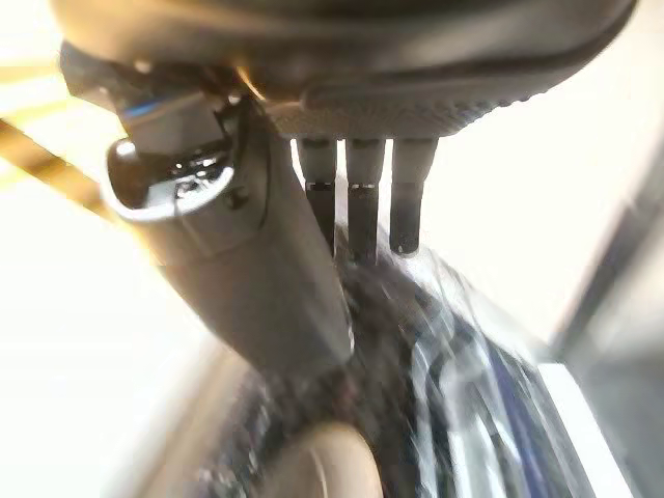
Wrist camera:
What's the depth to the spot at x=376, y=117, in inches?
2.5 inches from the camera.

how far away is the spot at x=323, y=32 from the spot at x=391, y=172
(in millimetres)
About 79 millimetres, straight-line.

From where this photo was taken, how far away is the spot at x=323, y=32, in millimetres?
I'd say 42 millimetres.

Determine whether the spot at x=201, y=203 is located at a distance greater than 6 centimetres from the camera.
No.

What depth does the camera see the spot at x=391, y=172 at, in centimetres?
About 11.7 centimetres from the camera.

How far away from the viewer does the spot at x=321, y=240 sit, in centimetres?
7.3 centimetres, roughly.

